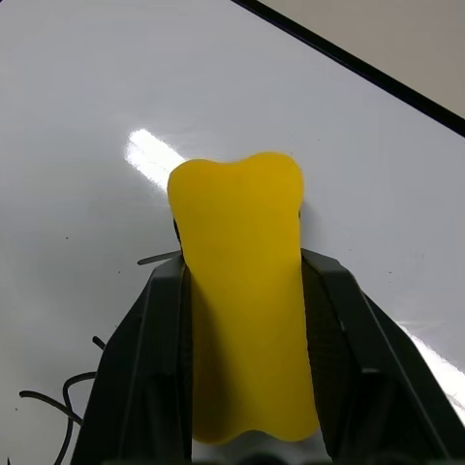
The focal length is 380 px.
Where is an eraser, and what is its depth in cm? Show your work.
Location: (240, 290)
Edge pixels: (233, 162), (251, 430)
Span in pixels = sqrt((251 - 233)**2 + (430 - 162)**2) = 269 px
Real span ~ 6.4 cm
Distance from the camera = focal length * real span / span in pixels = 380 * 6.4 / 269 = 9.0 cm
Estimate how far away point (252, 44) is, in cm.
13.4
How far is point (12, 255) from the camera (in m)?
0.130
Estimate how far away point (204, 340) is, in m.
0.089
